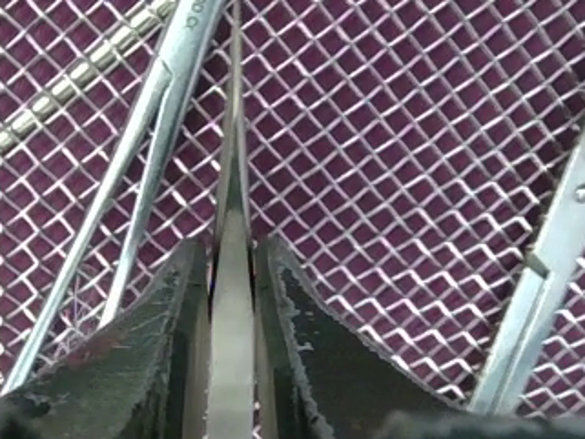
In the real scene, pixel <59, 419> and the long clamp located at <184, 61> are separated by 8.3 cm, point to point.
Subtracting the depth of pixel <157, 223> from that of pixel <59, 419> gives -8.8 cm.
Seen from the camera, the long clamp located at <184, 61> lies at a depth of 13.9 cm.
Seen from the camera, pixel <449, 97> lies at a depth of 15.0 cm.
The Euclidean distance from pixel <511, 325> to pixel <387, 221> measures 3.5 cm.
